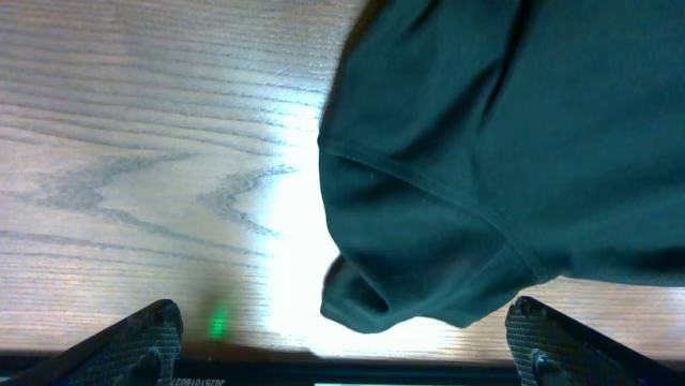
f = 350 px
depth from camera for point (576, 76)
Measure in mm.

186 millimeters

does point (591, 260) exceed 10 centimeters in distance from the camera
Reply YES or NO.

YES

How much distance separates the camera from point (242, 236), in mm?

241 millimeters

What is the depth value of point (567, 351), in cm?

7.1 centimeters

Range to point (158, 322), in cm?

8.5 centimeters

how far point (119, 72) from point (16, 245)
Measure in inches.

6.3 inches

